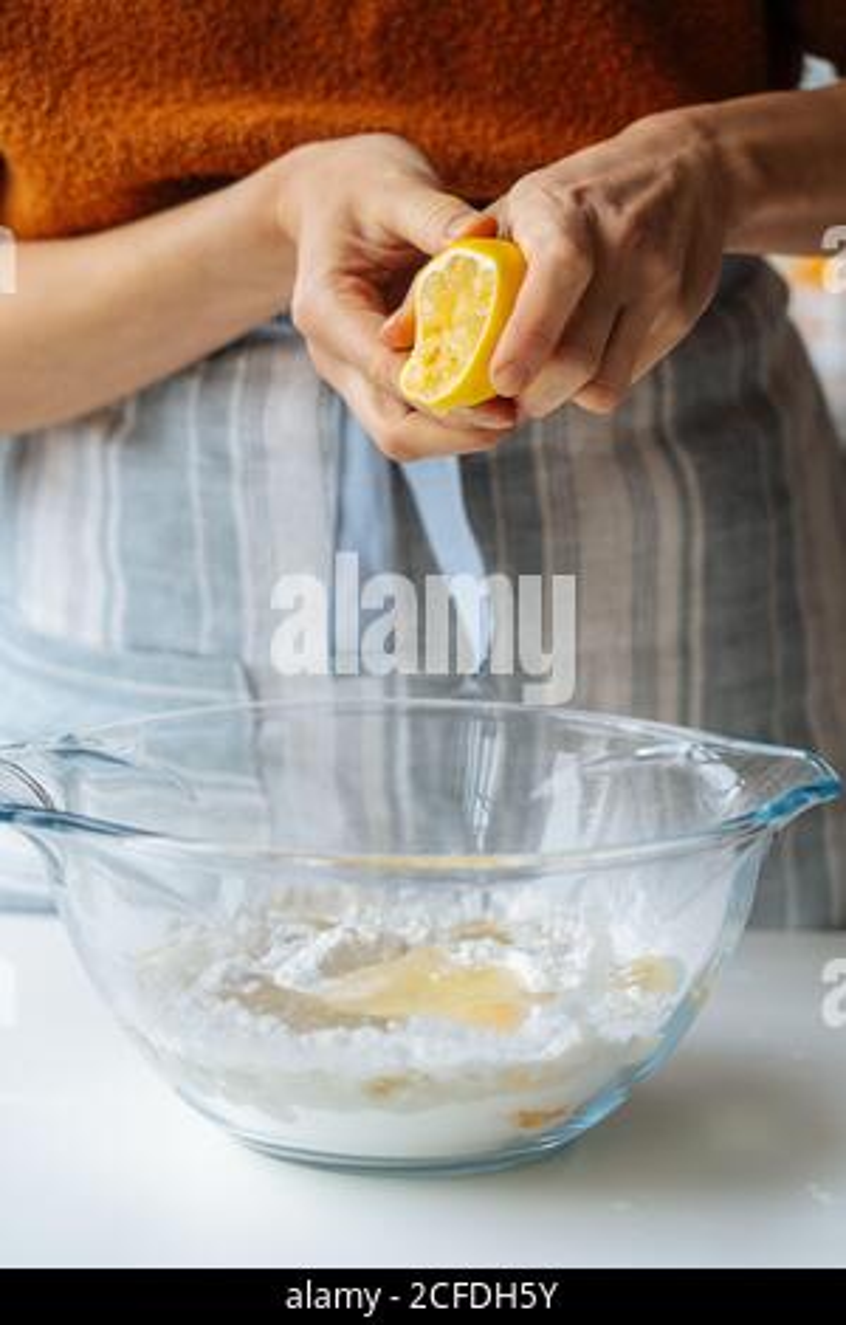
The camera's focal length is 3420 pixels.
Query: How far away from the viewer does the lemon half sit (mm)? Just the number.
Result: 1133
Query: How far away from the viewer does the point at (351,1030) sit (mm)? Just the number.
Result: 1051
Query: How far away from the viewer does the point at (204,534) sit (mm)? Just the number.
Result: 1394
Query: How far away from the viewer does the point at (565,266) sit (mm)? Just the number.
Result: 1128
